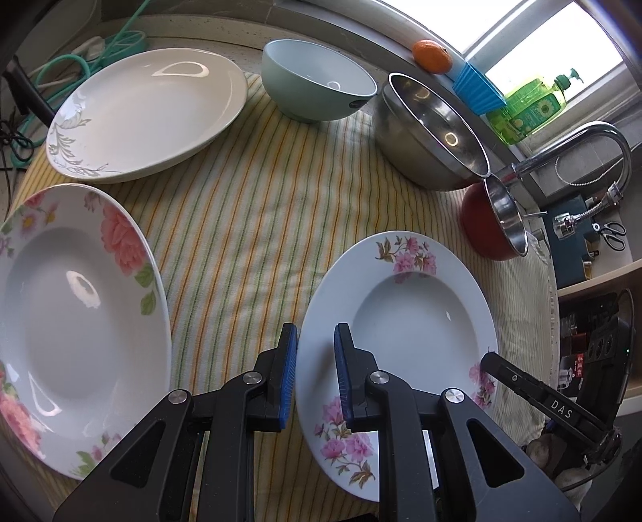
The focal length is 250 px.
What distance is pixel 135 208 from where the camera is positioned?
0.425ft

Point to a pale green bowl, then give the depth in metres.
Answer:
[316, 88], 0.147 metres

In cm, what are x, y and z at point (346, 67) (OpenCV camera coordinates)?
(3.1, -20.7, 19.4)

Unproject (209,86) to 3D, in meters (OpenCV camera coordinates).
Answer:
(-0.098, -0.164, 0.166)

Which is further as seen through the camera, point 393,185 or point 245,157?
point 393,185

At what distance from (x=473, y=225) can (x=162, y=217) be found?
295mm

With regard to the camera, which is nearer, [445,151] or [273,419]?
[273,419]

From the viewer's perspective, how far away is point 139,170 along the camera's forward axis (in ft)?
0.353

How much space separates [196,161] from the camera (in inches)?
6.11

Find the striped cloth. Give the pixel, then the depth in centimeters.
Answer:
(249, 224), 15.8 centimeters

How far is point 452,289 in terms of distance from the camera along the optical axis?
184 millimetres

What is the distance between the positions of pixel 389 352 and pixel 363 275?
2.33 inches

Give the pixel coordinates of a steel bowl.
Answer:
[429, 133]

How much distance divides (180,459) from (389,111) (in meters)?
0.252

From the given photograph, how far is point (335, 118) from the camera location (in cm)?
18.9

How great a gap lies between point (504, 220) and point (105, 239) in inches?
16.19

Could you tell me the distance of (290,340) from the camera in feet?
0.348

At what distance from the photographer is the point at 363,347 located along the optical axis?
5.81 inches

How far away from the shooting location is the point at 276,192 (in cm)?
17.1

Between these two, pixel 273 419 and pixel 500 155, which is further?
pixel 500 155

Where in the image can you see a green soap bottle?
(529, 108)
